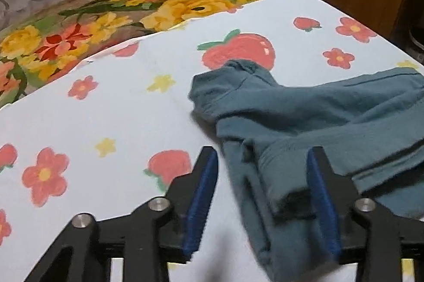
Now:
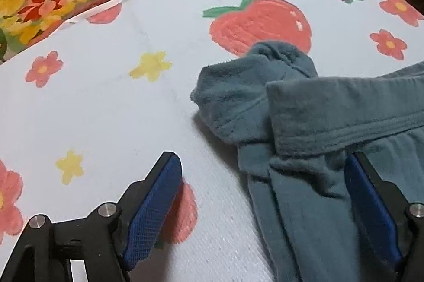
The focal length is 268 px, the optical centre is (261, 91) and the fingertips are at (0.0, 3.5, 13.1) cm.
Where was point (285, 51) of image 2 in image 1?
[248, 65]
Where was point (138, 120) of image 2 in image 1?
[154, 116]
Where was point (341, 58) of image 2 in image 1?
[296, 71]
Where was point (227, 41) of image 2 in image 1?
[214, 65]
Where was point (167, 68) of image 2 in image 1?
[173, 84]
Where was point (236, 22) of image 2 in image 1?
[220, 53]
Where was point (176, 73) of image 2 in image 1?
[178, 87]
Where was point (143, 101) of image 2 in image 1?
[157, 104]
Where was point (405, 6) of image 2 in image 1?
[359, 28]
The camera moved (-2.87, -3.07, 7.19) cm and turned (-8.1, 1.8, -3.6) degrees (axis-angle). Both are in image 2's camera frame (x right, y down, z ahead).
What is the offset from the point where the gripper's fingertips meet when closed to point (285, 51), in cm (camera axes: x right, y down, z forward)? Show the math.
Match in image 1: (248, 65)
Lens distortion: small
Corrected for the turn = (248, 65) rotated by (8.1, -1.8, 3.6) degrees = (242, 25)
Shift in x = 242 - 285 = -43 px
Pixels from centre = 242 - 261 = -19 px
Depth = (focal length * move right - pixels from centre * move ahead) / shift = (268 * (-2.87) - (-19) * 7.19) / (-43) = (-769.16 - (-136.61)) / (-43) = -632.55 / (-43) = 14.7 cm
Right of the camera = (x - centre x) * depth / focal length = (285 - 261) * 14.7 / 268 = 1.3 cm
Down from the camera = (y - centre y) * depth / focal length = (51 - 91) * 14.7 / 268 = -2.2 cm
From the fingertips = (right, down, depth) - fingertips = (1.3, -2.2, 14.7) - (0.0, 3.5, 13.1) = (1.3, -5.7, 1.6) cm
Between the fingers? no
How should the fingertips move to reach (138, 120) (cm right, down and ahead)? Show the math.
Match in image 1: (154, 116)
Lens distortion: significant, but it mostly cancels in the depth
Corrected for the turn = (154, 116) rotated by (8.1, -1.8, 3.6) degrees = (144, 71)
Shift in y = 71 - 120 = -49 px
Pixels from centre = 71 - 91 = -20 px
Depth = (focal length * move down - pixels from centre * move ahead) / shift = (268 * (-3.07) - (-20) * 7.19) / (-49) = (-822.76 - (-143.8)) / (-49) = -678.96 / (-49) = 13.9 cm
Right of the camera ≈ -6.9 cm
Down from the camera ≈ 1.6 cm
From the fingertips = (right, down, depth) - fingertips = (-6.9, 1.6, 13.9) - (0.0, 3.5, 13.1) = (-6.9, -1.9, 0.8) cm
Between the fingers? no
